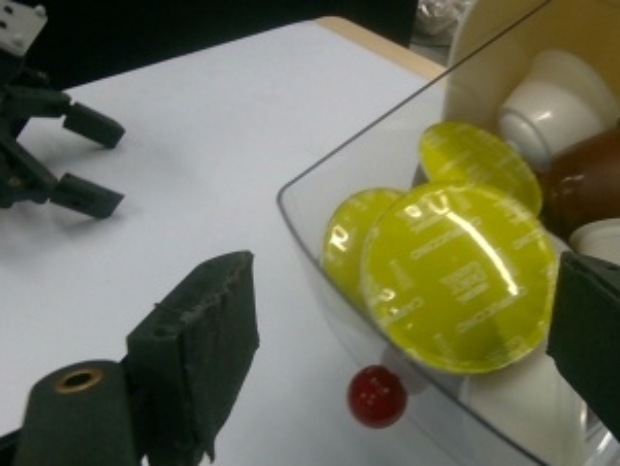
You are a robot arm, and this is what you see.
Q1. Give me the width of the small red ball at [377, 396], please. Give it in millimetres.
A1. I'd put it at 17 mm.

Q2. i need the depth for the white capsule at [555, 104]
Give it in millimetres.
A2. 182 mm, roughly.

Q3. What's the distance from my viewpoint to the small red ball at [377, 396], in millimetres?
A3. Approximately 122 mm.

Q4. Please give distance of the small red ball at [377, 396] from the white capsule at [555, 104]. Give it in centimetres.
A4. That's roughly 13.8 cm.

